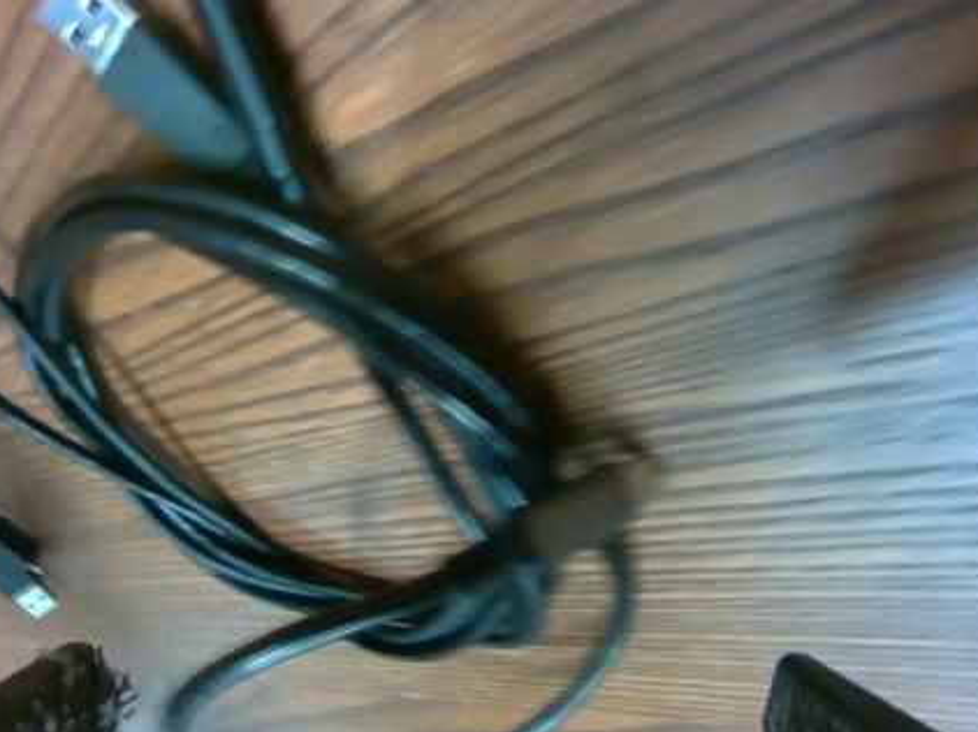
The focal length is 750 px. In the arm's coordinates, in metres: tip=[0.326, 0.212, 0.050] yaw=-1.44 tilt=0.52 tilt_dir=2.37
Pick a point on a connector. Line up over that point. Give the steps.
Connector: pixel (5, 552)
Spot straight below the gripper: (585, 409)
Offset right in the image: about -0.219 m
Offset up in the image: about -0.156 m
Image right, in the arm's axes = (cos(yaw), sin(yaw)) = (cos(-1.44), sin(-1.44)) = (0.130, -0.991)
Image up, in the arm's axes = (-sin(yaw), cos(yaw)) = (0.991, 0.130)
Move = offset right * image right + offset up * image up = -0.219 * (0.130, -0.991) + (-0.156) * (0.991, 0.130) = (-0.183, 0.197) m
Goal = tip + move = (0.326, 0.212) + (-0.183, 0.197) = (0.143, 0.409) m
Distance to move = sqrt((-0.183)^2 + 0.197^2) = 0.269 m
Already lined up (within 0.02 m)? 0.269 >= 0.02, so no
